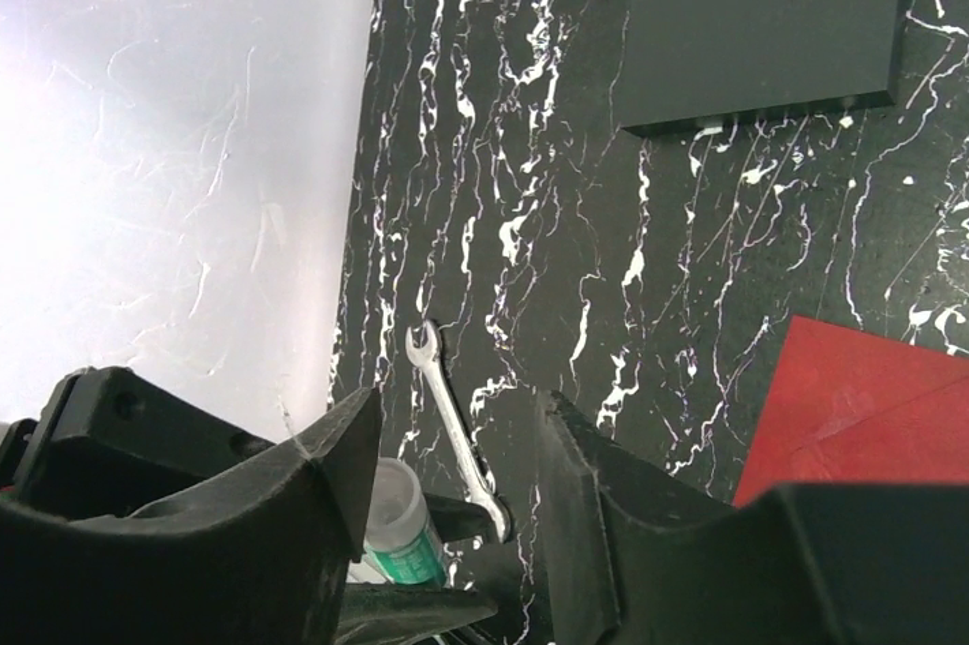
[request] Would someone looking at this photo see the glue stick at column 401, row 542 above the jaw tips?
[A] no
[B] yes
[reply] A
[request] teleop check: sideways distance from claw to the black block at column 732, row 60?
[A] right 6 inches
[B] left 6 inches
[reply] A
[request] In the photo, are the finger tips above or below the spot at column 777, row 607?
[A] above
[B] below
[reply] A
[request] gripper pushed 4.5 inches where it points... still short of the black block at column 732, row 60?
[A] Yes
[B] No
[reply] A
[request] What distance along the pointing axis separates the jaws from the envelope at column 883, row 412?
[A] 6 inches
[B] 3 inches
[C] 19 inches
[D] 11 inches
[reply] B
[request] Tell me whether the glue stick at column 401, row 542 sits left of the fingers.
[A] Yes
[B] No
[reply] A
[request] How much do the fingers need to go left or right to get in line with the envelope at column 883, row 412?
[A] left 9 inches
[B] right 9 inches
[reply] B
